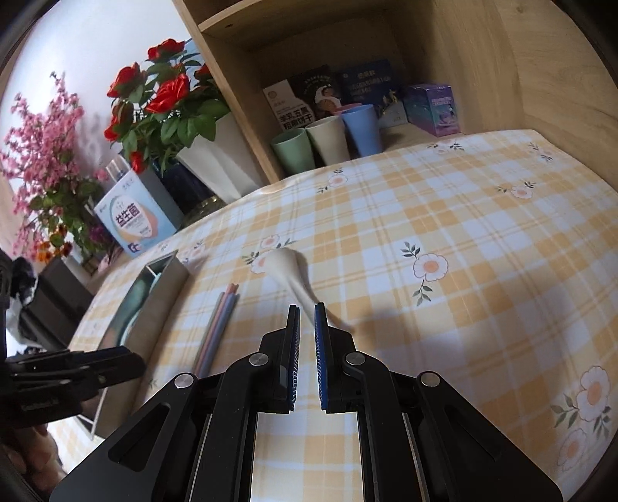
Input: distance camera pixel column 458, row 158
In cm, please. Number only.
Output: 28.1
Input: Tell me the distance from the viewpoint to pixel column 111, row 330. In cm, please. Number only.
Output: 24.2
Input: What's the distance from my viewpoint to pixel column 437, row 100 in cm? Number only.
Output: 36.0
Input: Camera-to-pixel column 192, row 160 range in cm? Number only.
Output: 38.7
Input: Depth of pixel column 385, row 208 from the viewer in cm? Number only.
Output: 25.9
Input: I'd like the distance from the camera to pixel column 231, row 270. In cm, please. Number only.
Output: 28.8
Input: Give me the direct distance from pixel column 385, row 208 to pixel column 437, row 100. In cm, please. Number only.
Output: 34.2
